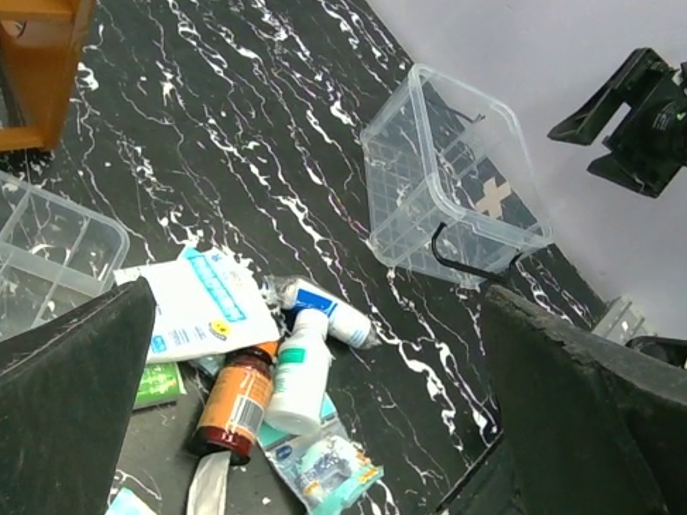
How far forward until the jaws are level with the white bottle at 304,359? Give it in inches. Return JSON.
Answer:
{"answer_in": 4.9}
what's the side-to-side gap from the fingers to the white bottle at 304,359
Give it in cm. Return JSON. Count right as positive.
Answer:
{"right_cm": -1.2}
